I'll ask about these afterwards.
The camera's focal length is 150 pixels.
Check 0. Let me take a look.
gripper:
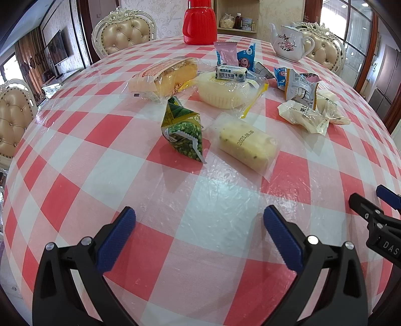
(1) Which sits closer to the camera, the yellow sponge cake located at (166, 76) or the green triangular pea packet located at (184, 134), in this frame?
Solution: green triangular pea packet
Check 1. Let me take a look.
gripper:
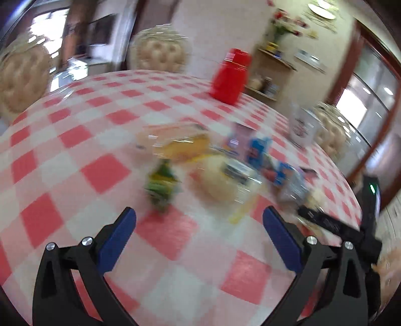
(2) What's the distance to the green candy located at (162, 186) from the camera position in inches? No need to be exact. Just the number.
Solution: 6
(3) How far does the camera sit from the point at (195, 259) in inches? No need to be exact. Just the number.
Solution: 5
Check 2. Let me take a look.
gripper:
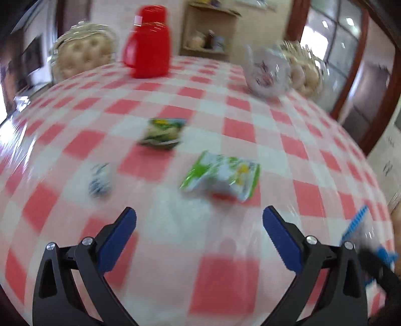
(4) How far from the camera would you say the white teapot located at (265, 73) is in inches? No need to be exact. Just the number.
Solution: 13
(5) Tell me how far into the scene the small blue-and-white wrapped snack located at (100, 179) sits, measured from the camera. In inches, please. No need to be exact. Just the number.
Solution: 6
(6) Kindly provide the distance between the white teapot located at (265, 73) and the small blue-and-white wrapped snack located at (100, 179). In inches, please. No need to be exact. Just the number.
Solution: 17
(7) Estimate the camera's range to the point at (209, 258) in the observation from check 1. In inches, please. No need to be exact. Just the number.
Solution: 6
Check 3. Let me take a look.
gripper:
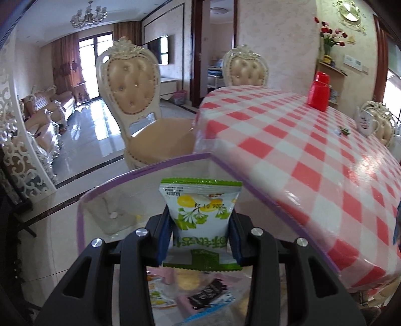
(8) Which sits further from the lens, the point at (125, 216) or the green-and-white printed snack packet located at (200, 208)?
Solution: point at (125, 216)
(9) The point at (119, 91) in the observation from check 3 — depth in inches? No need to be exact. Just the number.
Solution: 28
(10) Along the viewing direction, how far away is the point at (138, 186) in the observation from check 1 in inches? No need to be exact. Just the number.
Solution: 7
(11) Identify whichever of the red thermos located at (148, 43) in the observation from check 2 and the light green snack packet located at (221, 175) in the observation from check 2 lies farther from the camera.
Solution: red thermos
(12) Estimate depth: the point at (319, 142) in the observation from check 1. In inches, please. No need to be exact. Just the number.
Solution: 40
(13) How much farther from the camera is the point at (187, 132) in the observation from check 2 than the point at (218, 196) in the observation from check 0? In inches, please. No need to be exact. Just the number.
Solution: 4
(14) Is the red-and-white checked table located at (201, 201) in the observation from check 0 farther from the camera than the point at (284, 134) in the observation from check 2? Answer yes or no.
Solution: no
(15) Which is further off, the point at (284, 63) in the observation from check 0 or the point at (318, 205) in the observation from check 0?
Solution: point at (284, 63) in the observation from check 0
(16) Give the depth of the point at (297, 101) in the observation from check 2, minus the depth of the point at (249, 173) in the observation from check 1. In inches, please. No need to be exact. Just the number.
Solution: 11
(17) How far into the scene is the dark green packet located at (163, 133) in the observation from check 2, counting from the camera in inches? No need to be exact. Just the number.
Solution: 7
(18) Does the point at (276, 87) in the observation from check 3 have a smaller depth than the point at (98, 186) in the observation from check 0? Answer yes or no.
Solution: no
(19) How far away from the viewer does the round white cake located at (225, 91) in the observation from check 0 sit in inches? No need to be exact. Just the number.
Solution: 6
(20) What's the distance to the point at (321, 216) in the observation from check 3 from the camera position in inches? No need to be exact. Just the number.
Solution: 6
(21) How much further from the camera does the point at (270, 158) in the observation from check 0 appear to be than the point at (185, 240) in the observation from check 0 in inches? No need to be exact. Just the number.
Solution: 1
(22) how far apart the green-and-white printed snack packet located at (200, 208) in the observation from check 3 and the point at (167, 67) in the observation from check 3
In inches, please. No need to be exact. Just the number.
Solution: 143
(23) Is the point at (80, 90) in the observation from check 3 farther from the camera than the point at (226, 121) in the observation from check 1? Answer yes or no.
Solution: yes
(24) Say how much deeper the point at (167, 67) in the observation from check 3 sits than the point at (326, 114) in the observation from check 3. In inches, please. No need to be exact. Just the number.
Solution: 90
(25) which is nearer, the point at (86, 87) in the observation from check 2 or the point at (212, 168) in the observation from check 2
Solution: point at (212, 168) in the observation from check 2
